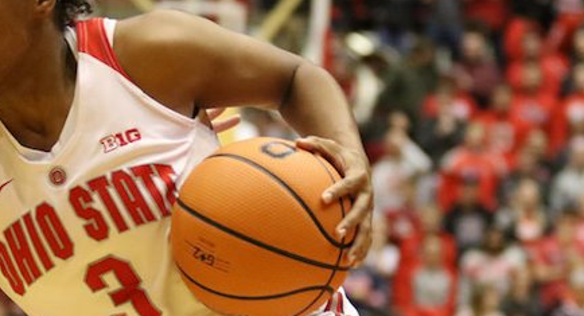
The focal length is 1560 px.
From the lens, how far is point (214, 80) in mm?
3586

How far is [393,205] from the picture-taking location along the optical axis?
13.1 m

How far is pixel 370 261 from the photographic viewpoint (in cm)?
1230

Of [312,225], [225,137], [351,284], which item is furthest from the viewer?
[351,284]

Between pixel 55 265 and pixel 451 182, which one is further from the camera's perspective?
pixel 451 182

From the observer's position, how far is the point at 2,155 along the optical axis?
3503 millimetres

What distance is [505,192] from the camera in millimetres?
13254

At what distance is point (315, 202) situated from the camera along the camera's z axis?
11.0ft

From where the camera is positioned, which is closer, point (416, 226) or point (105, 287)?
point (105, 287)

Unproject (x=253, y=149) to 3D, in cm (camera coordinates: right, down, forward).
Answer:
(-9, -2, 347)

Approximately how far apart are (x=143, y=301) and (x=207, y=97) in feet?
1.63

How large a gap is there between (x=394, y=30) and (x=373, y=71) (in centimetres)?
100

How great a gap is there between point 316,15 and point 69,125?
949 cm

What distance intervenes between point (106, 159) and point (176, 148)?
0.17 metres

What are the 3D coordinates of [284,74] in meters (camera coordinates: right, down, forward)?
(-0.02, -0.20, 3.67)

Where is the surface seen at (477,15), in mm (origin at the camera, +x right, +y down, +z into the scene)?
(1851, -1427, 15762)

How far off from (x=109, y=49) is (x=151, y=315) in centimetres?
62

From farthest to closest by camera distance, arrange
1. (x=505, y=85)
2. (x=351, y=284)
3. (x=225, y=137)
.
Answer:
(x=505, y=85) → (x=351, y=284) → (x=225, y=137)

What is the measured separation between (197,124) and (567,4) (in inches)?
495

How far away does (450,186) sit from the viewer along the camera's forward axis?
13.2 m

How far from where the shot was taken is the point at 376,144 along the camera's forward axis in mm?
13868

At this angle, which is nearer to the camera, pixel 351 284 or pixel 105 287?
pixel 105 287

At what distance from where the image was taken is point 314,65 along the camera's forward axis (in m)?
3.75
